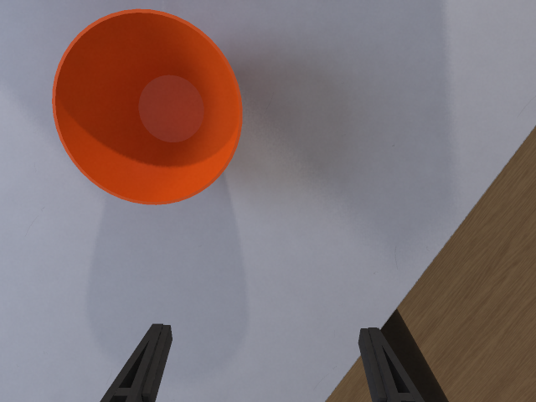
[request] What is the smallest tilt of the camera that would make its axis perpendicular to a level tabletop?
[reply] ~15°.
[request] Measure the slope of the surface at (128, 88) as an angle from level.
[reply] ~53°.
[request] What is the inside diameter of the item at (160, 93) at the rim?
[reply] ~13.9 centimeters.
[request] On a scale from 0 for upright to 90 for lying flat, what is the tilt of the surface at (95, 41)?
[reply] ~20°.
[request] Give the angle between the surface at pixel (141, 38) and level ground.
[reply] ~61°.
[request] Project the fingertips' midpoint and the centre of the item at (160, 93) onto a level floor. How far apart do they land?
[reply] ~11.1 centimeters.
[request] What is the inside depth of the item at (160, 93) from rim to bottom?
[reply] ~7.1 centimeters.
